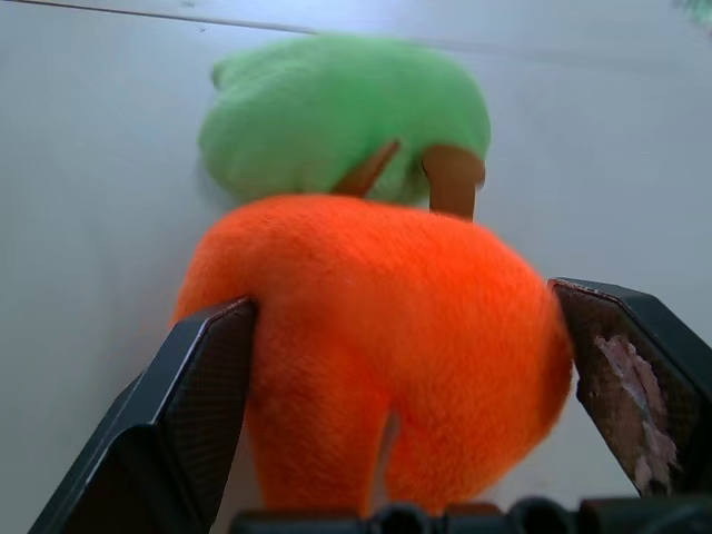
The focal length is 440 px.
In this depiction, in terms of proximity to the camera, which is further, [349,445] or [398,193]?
[398,193]

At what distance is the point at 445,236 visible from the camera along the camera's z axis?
0.305 feet

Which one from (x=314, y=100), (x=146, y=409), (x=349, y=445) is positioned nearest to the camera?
(x=146, y=409)

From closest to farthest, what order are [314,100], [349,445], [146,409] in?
[146,409] < [349,445] < [314,100]

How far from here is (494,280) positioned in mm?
87

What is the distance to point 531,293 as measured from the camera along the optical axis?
0.089 m

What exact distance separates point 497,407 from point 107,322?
11.4 centimetres

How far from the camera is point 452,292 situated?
84mm

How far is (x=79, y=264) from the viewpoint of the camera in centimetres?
14.2

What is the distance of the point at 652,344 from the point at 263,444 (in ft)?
0.238

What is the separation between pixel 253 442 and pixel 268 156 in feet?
0.266

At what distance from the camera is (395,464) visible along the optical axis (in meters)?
0.085

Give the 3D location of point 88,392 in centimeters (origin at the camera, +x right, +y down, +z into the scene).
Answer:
(-7.3, 3.5, 12.1)

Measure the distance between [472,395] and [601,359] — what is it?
0.081 feet

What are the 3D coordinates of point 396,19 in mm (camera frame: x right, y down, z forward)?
(28, -153, 267)

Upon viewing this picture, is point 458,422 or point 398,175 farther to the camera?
point 398,175

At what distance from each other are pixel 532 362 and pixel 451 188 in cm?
6.3

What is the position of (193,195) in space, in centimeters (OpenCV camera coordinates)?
(-5.9, -2.7, 16.3)

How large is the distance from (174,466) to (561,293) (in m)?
0.082

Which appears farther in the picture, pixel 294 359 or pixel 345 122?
pixel 345 122

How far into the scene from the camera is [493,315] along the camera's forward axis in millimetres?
83

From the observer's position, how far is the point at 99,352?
0.418 feet

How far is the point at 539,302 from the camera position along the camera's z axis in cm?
8.9
